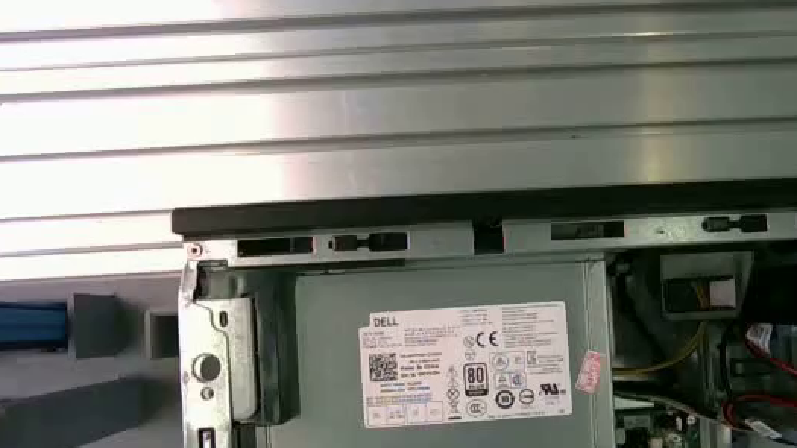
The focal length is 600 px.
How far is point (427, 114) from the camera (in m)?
0.385
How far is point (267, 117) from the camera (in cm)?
38.2
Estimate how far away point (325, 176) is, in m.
0.382
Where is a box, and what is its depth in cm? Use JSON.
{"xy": [441, 368], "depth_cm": 22.2}
